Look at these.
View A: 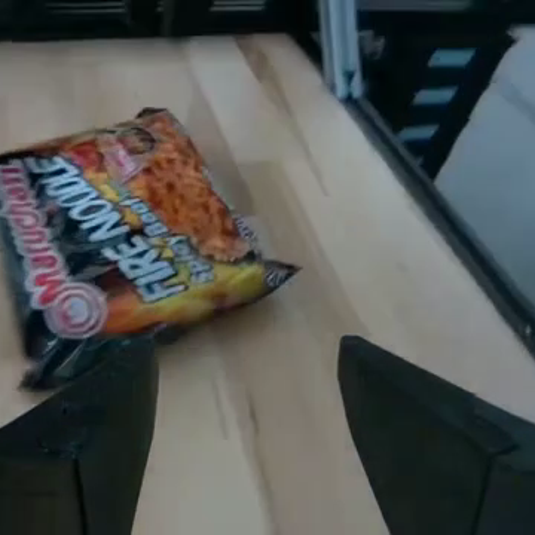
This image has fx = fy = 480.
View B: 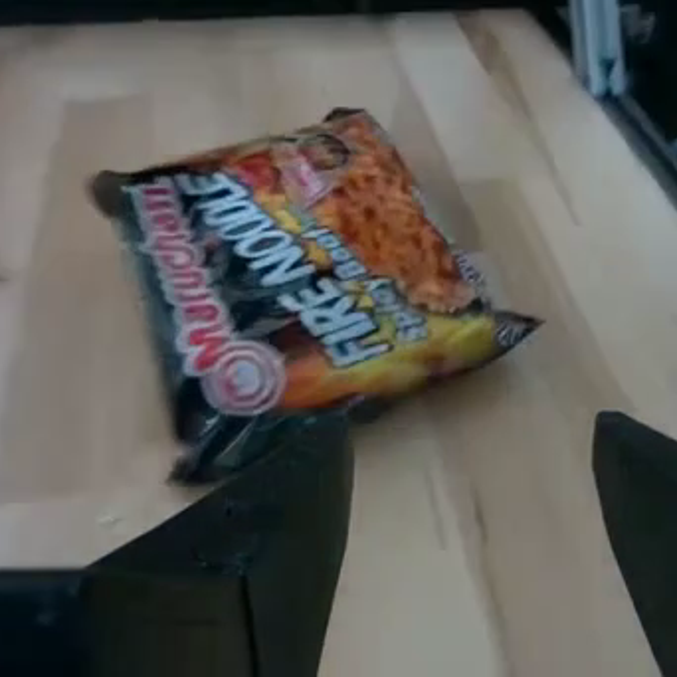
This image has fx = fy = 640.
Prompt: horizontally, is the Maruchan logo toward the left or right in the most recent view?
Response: left

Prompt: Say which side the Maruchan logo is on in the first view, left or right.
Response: left

